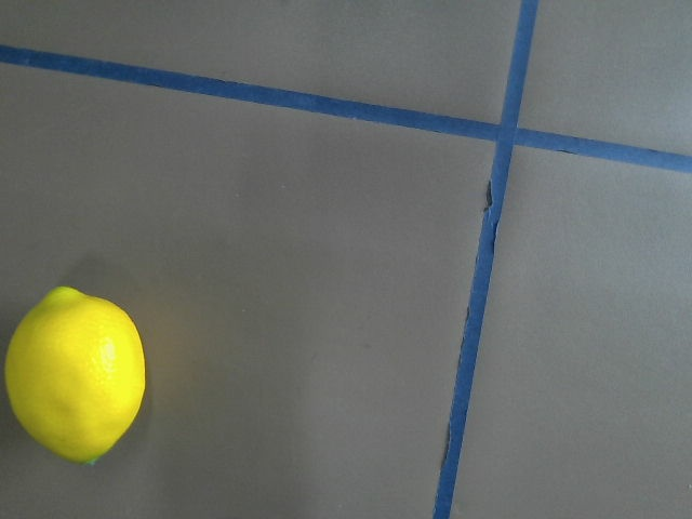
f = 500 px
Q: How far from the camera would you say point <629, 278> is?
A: Approximately 30.3 centimetres.
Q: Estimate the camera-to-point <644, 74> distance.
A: Looks like 29.7 centimetres.
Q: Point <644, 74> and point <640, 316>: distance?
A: I'd say 14.6 centimetres.
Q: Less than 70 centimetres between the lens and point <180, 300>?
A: yes
